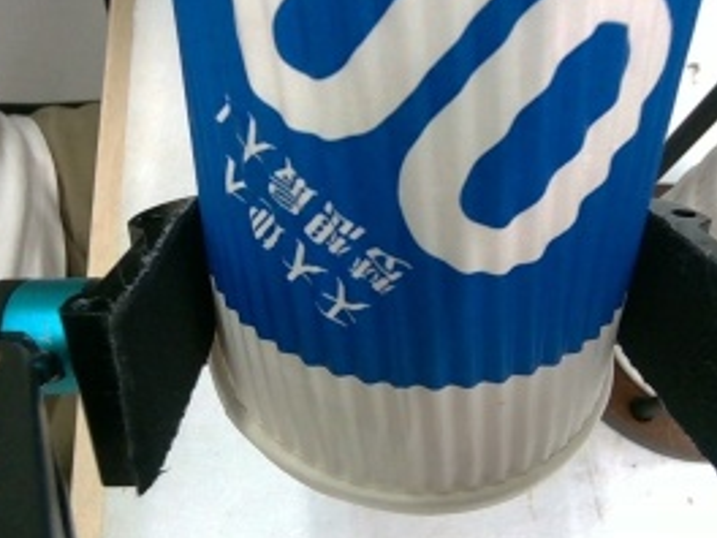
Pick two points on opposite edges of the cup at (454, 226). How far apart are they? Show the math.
Physical span ≈ 6.3 cm
Edge pixels: (205, 226), (642, 226)
Span in pixels = 642 - 205 = 437 px
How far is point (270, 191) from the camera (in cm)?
7.4
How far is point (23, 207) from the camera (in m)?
0.296
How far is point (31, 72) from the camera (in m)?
0.991
